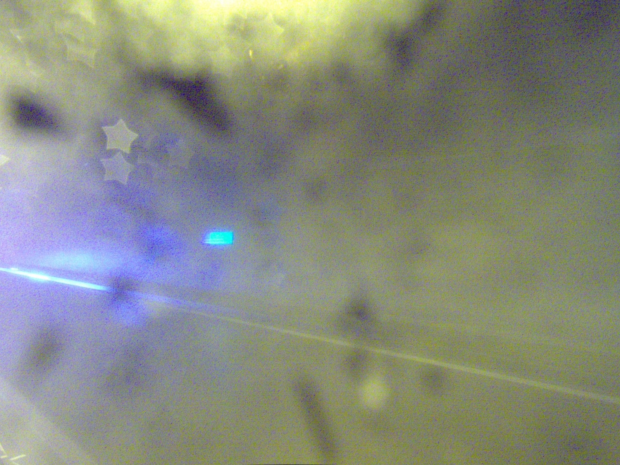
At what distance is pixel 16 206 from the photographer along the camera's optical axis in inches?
831

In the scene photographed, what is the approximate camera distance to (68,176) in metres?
15.5

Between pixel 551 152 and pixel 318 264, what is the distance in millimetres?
4221

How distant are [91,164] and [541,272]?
47.3 ft

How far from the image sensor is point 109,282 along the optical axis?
12620mm

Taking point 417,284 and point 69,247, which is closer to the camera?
point 417,284

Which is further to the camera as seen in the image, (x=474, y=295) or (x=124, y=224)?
(x=124, y=224)

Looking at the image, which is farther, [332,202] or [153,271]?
[153,271]

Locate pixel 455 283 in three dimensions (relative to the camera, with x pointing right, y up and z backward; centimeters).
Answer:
(220, -76, -597)

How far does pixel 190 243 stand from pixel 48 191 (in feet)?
37.3

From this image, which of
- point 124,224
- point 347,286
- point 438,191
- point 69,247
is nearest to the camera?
point 438,191

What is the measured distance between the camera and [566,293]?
5115mm

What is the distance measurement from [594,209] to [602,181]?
0.35 meters

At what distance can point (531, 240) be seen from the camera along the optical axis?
545 cm

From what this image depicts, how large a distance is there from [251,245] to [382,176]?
3.63m

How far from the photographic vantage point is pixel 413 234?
6499 millimetres

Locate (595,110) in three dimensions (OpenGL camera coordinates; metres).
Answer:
(3.54, 1.48, -4.97)

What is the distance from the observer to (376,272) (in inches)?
268

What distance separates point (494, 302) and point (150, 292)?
9.56 m

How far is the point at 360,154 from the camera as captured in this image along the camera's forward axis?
7093 mm

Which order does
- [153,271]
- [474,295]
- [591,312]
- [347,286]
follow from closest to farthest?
[591,312] < [474,295] < [347,286] < [153,271]

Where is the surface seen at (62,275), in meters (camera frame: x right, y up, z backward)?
(-9.77, -1.66, -14.82)

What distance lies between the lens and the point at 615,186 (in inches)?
192
